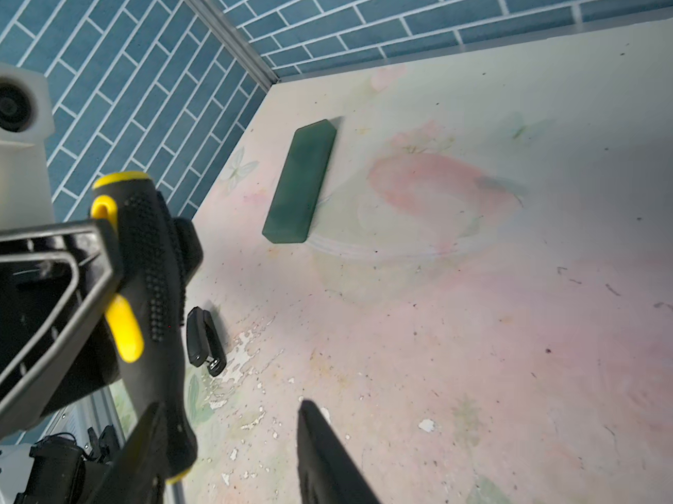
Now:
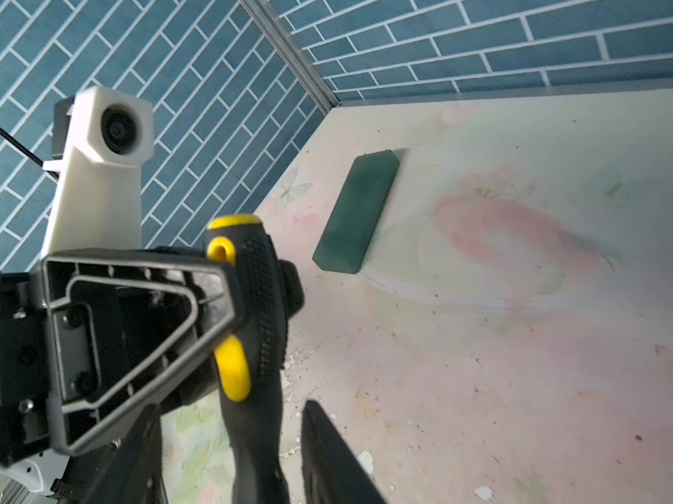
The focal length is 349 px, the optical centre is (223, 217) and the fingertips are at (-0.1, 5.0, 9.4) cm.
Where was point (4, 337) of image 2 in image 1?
out of view
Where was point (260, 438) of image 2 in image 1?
[161, 395]
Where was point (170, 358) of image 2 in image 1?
[59, 329]
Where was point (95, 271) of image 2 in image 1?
out of view
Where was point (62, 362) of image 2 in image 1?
out of view
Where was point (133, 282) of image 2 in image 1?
[17, 256]
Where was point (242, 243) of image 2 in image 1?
[125, 200]
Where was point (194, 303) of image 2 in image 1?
[74, 267]
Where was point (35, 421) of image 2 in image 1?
out of view
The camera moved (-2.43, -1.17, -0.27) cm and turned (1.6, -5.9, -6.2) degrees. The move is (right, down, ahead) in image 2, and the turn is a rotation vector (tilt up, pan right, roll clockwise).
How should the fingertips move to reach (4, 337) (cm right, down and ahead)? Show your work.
Match in image 1: out of view, so can't triangulate
Estimated depth: about 12.0 cm
Right of the camera: about -7.6 cm
Down from the camera: about 3.9 cm
Offset = (right, down, depth) - fingertips = (-7.6, 3.9, 12.0) - (-0.1, 5.0, 9.4) = (-7.5, -1.1, 2.6) cm
Is that point where the fingertips would close? no
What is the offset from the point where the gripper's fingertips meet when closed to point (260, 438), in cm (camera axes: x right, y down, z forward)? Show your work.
Match in image 1: (161, 395)
Lens distortion: small
Without the rotation = (161, 395) rotated by (-1.6, 5.9, 6.2) degrees = (178, 399)
Parallax in x = 178 - 260 = -82 px
Pixels from centre = 178 - 223 = -45 px
Depth = (focal length * move right - pixels from centre * move ahead) / parallax = (349 * (-2.43) - (-45) * (-0.27)) / (-82) = (-848.07 - 12.15) / (-82) = -860.22 / (-82) = 10.5 cm
Right of the camera: about 1.1 cm
Down from the camera: about 6.2 cm
Offset = (right, down, depth) - fingertips = (1.1, 6.2, 10.5) - (-0.1, 5.0, 9.4) = (1.2, 1.2, 1.1) cm
Is that point where the fingertips would close? maybe
